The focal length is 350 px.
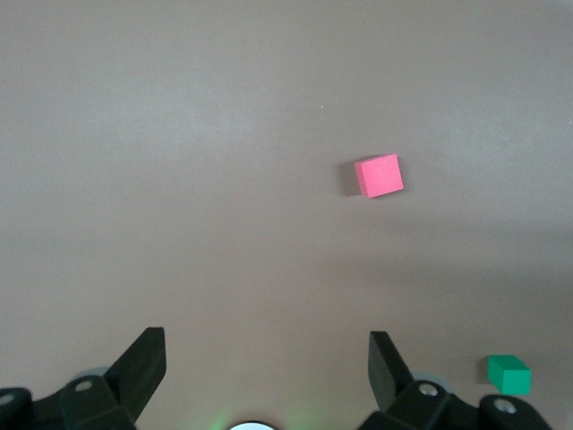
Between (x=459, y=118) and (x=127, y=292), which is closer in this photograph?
(x=459, y=118)

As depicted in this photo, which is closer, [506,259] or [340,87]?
[340,87]

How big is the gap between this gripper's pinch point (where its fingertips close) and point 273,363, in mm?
574

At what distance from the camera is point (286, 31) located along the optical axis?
1.932 ft

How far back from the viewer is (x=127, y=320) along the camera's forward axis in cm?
68.4

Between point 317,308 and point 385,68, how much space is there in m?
0.45

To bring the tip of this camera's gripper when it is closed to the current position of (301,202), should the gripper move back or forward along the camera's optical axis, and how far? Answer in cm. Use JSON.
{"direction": "forward", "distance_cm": 47.3}

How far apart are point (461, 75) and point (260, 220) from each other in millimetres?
434

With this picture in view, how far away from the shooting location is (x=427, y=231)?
640 millimetres

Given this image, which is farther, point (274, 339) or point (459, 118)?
point (274, 339)

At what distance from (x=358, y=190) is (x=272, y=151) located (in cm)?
17.0

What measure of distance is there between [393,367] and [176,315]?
0.63 meters

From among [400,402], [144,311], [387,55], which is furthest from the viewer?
[144,311]

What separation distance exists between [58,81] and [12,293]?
421 millimetres

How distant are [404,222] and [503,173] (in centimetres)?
19.6

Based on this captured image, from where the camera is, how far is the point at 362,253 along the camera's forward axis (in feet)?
2.13

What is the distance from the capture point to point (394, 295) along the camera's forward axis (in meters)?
0.66

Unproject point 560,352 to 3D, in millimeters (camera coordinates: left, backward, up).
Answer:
(-529, -671, -260)

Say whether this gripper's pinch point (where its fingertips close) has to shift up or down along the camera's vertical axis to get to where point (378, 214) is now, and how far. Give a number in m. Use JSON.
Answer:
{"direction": "up", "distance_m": 0.070}

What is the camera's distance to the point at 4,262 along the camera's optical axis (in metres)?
0.67

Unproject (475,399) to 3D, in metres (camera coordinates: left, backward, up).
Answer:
(-0.376, -0.692, -0.365)

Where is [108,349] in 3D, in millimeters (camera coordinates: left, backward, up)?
(365, -696, -265)

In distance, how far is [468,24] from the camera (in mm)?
579

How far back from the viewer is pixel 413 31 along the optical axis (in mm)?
583

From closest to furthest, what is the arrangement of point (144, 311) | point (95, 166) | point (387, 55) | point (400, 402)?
1. point (400, 402)
2. point (387, 55)
3. point (95, 166)
4. point (144, 311)

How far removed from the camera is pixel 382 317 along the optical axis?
66.9 cm

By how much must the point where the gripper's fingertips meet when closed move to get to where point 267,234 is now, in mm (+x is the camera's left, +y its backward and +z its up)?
(31, -484, 34)
